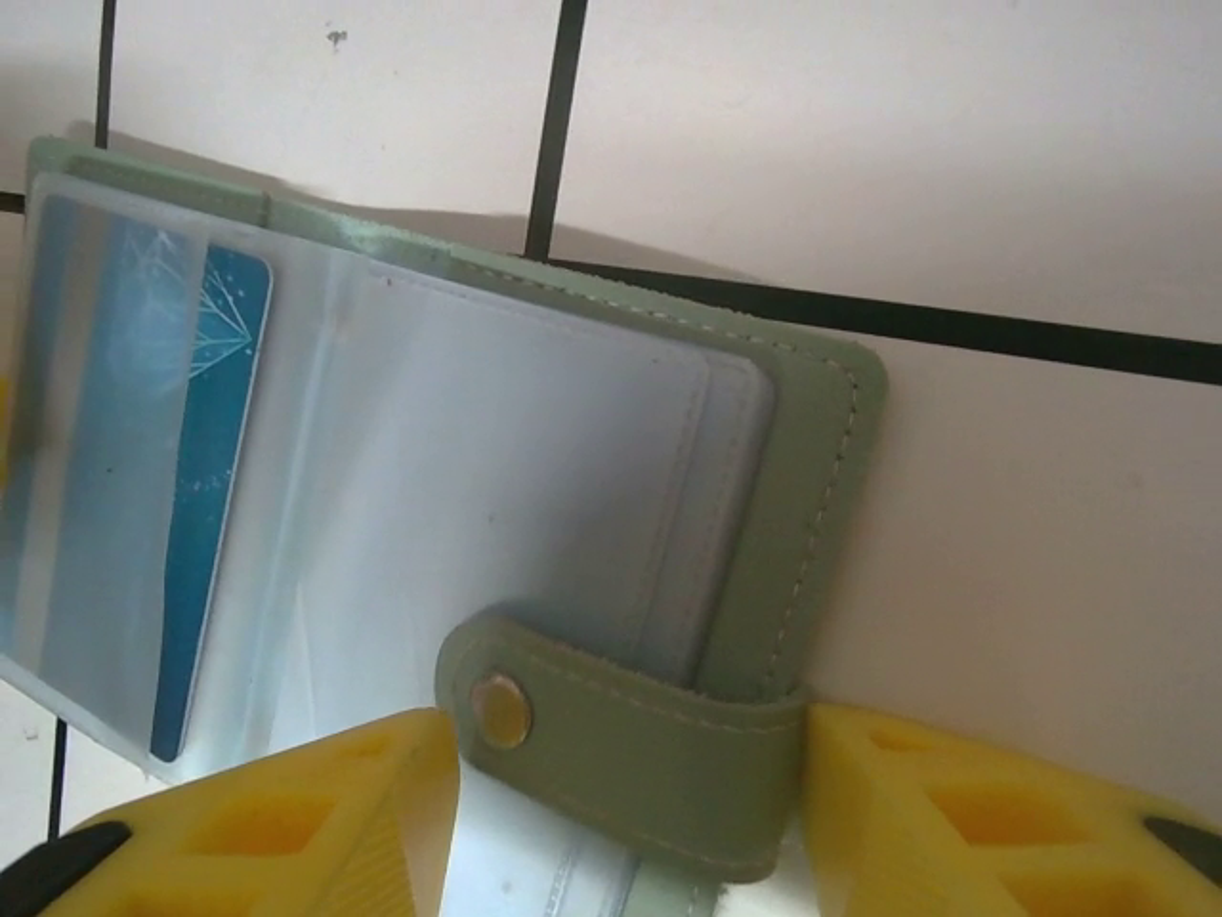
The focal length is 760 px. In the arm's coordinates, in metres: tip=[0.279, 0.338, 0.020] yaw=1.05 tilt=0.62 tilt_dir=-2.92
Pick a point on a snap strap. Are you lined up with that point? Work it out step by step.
Snap strap: at (631, 734)
Where the gripper would land if lowered vertically: (627, 745)
Gap right in the image ≈ 0.002 m
Gap up in the image ≈ 0.004 m
Image right, in the arm's axes = (cos(yaw), sin(yaw)) = (cos(1.05), sin(1.05)) = (0.498, 0.867)
Image up, in the arm's axes = (-sin(yaw), cos(yaw)) = (-0.867, 0.498)
Move = gap right × image right + gap up × image up = 0.002 × (0.498, 0.867) + 0.004 × (-0.867, 0.498) = (-0.002, 0.004) m
Target = tip + move = (0.279, 0.338) + (-0.002, 0.004) = (0.277, 0.342) m
Length of the move = √((-0.002)² + 0.004²) = 0.004 m
Lined up (within 0.02 m)? 0.004 < 0.02, so yes
